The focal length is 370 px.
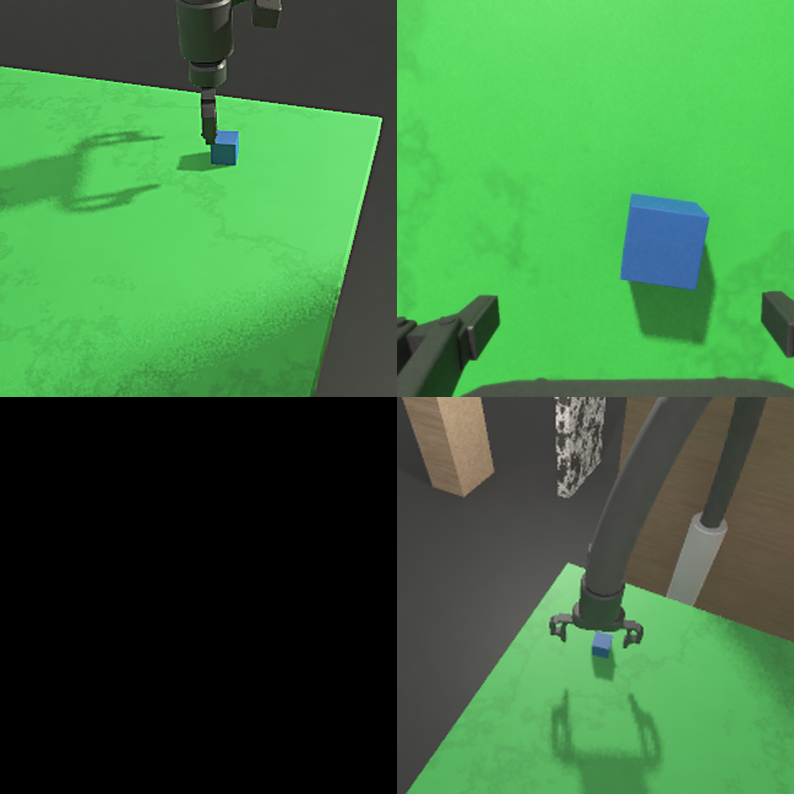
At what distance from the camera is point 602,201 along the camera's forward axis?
17.9cm

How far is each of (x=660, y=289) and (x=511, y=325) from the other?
80 mm

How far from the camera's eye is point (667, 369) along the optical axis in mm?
191

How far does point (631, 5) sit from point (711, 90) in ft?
0.172

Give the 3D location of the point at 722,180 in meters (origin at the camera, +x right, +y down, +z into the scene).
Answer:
(0.061, -0.009, 0.171)

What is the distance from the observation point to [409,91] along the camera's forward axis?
180 mm

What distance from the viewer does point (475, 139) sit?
18.0 centimetres

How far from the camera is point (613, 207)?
17.9 cm

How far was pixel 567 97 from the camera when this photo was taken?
17.2cm

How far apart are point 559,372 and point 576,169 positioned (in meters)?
0.109

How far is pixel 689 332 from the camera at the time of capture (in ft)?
0.610

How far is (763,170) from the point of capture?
0.168m

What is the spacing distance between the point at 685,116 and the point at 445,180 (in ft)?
0.393

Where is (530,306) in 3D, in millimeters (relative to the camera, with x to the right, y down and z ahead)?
(-33, 56, 192)

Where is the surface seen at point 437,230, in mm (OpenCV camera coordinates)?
(-79, 16, 190)

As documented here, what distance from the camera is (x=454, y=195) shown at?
0.186 meters
